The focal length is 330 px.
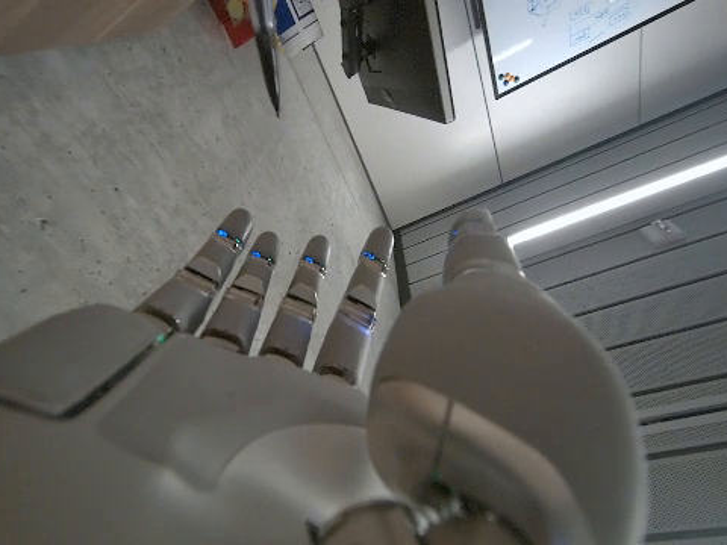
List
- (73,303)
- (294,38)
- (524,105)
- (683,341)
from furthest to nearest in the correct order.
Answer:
(524,105)
(683,341)
(294,38)
(73,303)

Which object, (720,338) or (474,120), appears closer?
(720,338)

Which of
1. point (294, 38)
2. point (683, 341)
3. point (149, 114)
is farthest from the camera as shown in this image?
point (683, 341)

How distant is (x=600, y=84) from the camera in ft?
7.446

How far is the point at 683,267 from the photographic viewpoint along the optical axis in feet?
5.225

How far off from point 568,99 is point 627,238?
100.8 centimetres

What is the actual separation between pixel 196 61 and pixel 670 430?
5.728 feet

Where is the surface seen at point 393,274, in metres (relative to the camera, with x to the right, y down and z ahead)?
(0.194, 0.018, 2.339)

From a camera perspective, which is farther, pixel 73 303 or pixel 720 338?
pixel 720 338

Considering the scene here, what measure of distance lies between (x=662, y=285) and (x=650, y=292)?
62mm

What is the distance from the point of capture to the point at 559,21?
1.858 metres

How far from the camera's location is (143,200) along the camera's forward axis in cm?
45.5

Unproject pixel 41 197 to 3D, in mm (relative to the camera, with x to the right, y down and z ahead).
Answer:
(-337, -72, 328)

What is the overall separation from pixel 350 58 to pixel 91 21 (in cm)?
65.5

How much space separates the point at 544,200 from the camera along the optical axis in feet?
7.563

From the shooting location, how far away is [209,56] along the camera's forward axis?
77.9 centimetres

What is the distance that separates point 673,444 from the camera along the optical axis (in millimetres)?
1185

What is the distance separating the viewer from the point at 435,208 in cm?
273.7

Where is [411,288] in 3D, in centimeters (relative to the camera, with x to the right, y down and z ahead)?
(30.8, 10.1, 226.6)

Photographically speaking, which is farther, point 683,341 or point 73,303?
point 683,341

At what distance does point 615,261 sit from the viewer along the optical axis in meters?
1.756

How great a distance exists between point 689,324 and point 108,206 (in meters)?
1.902

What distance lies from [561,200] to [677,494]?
1.569m
